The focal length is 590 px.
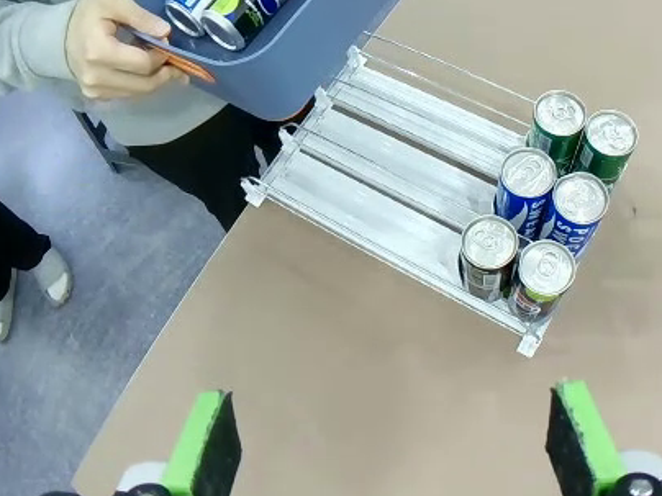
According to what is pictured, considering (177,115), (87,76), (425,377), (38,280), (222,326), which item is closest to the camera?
(87,76)

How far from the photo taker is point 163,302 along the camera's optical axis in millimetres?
1676

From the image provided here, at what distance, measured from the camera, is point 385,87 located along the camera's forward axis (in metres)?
0.728

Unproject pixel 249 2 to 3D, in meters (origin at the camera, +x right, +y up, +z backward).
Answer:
(-0.077, 0.219, -0.496)

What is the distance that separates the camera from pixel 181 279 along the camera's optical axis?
169.2cm

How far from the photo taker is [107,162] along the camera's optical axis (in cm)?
184.3

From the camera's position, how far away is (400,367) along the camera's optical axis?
2.003 feet

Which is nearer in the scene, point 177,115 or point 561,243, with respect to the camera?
point 561,243

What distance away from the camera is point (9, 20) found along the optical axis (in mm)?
474

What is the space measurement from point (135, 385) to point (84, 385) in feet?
3.656

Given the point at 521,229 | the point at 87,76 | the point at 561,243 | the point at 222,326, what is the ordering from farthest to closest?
the point at 222,326
the point at 521,229
the point at 561,243
the point at 87,76

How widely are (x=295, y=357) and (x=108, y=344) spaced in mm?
1207

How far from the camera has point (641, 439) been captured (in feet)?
1.740

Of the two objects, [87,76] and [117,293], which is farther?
[117,293]

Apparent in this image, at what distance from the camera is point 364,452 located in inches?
23.11

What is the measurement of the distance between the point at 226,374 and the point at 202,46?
349mm

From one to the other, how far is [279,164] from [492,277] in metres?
0.315

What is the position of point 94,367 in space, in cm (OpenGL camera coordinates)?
(-70.6, -35.7, -163.9)

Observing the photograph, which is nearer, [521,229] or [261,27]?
[261,27]

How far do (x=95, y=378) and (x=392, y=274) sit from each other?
129.1 centimetres

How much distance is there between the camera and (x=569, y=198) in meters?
0.489

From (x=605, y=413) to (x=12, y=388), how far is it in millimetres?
1733

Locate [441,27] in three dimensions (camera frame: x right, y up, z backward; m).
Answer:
(0.147, 0.301, -0.754)
